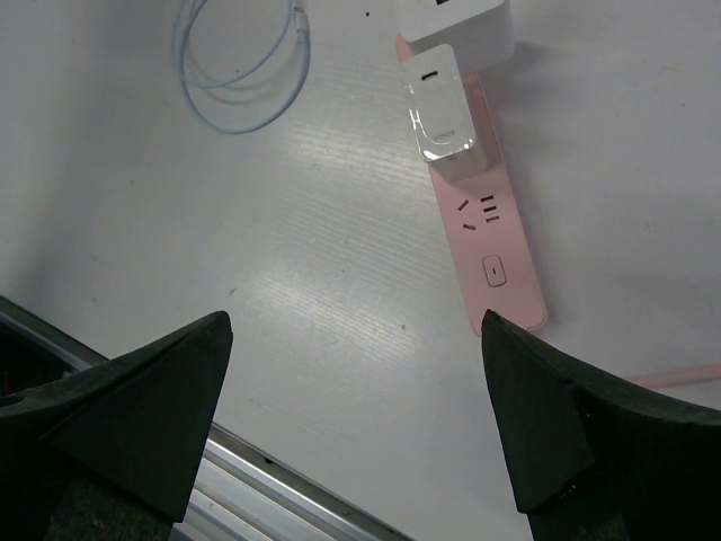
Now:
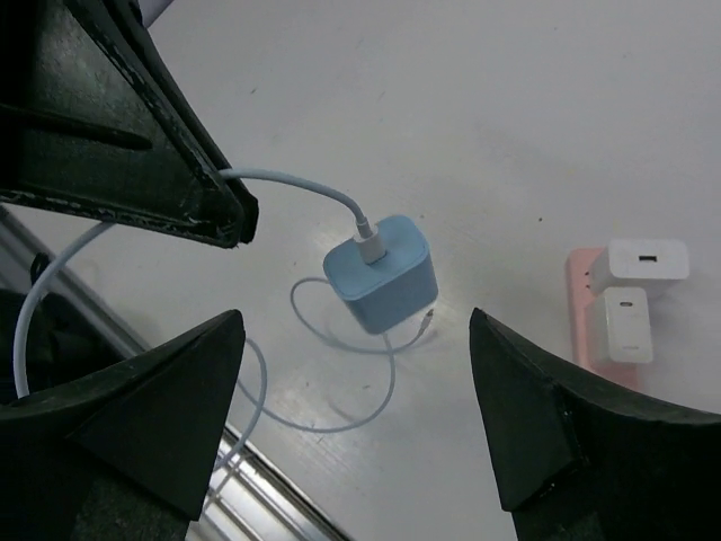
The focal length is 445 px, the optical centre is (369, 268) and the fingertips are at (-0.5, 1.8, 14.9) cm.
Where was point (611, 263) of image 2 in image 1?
[400, 23]
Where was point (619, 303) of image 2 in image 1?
[420, 78]
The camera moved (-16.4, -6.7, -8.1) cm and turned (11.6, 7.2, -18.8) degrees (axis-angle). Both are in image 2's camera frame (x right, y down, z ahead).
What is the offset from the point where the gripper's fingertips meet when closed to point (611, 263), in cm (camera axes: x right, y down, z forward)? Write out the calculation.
Match in image 1: (400, 23)
Lens distortion: small
With the camera's turn undone = (400, 23) rotated by (-11.6, -7.2, 18.8) degrees = (401, 142)
Parallax in x = 401 - 611 = -210 px
Pixels from centre = 401 - 369 = 32 px
Depth = (focal length * move right - pixels from centre * move ahead) / parallax = (445 * (-16.4) - 32 * (-8.1)) / (-210) = (-7298 - (-259.2)) / (-210) = -7038.8 / (-210) = 33.5 cm
Right of the camera ~ 18.4 cm
Down from the camera ~ -0.4 cm
From the fingertips = (right, down, depth) - fingertips = (18.4, -0.4, 33.5) - (-0.5, 1.8, 14.9) = (18.9, -2.2, 18.6) cm
Between the fingers? no
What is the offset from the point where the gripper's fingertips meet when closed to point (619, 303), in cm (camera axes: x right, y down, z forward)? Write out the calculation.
Match in image 1: (420, 78)
Lens distortion: small
With the camera's turn undone = (420, 78) rotated by (-11.6, -7.2, 18.8) degrees = (404, 193)
Parallax in x = 404 - 619 = -215 px
Pixels from centre = 404 - 369 = 35 px
Depth = (focal length * move right - pixels from centre * move ahead) / parallax = (445 * (-16.4) - 35 * (-8.1)) / (-215) = (-7298 - (-283.5)) / (-215) = -7014.5 / (-215) = 32.6 cm
Right of the camera = (x - centre x) * depth / focal length = (619 - 369) * 32.6 / 445 = 18.3 cm
Down from the camera = (y - centre y) * depth / focal length = (303 - 268) * 32.6 / 445 = 2.6 cm
From the fingertips = (right, down, depth) - fingertips = (18.3, 2.6, 32.6) - (-0.5, 1.8, 14.9) = (18.8, 0.8, 17.7) cm
Between the fingers? no
